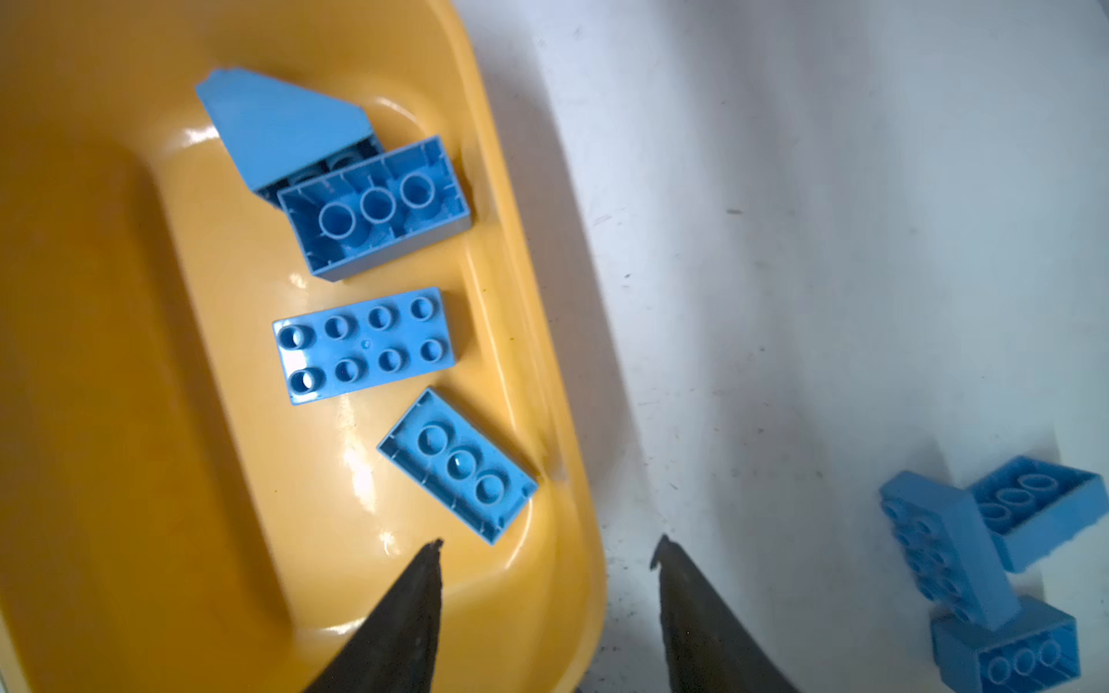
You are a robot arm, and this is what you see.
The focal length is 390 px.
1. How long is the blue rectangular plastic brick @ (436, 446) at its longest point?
About 6.5 centimeters
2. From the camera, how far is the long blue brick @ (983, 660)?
About 20.2 centimeters
